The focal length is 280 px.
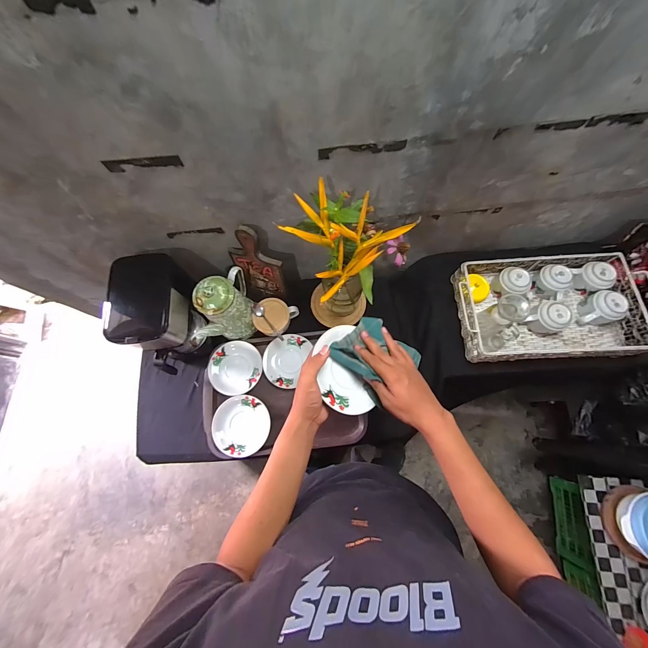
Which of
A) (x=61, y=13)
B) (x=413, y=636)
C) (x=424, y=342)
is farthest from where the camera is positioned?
(x=424, y=342)

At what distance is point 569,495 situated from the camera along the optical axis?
0.971 metres

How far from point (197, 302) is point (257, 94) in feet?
1.364

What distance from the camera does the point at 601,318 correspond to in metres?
0.670

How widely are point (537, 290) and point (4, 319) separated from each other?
2.462 meters

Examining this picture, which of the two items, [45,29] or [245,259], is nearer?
[45,29]

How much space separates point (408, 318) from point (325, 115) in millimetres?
570

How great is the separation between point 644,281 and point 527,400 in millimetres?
824

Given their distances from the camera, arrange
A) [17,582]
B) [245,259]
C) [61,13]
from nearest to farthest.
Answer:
1. [61,13]
2. [245,259]
3. [17,582]

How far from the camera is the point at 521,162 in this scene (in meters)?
0.516

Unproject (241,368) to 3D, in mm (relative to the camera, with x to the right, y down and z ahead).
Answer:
(-224, 122, 754)

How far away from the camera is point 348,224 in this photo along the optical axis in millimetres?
521

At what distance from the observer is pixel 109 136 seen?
0.378 meters

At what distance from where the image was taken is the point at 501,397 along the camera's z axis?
53.14 inches

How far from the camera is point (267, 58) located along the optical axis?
0.324m

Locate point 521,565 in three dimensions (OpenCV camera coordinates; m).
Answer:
(0.235, 0.287, 0.329)

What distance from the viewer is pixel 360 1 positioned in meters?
0.285

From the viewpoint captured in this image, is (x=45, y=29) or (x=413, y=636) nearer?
(x=413, y=636)

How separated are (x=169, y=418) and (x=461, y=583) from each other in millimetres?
721

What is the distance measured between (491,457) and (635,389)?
63.1cm

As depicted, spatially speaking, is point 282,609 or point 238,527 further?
point 238,527

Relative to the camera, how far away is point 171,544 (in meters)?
1.128

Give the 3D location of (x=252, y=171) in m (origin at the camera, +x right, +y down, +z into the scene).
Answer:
(-0.122, -0.260, 0.471)
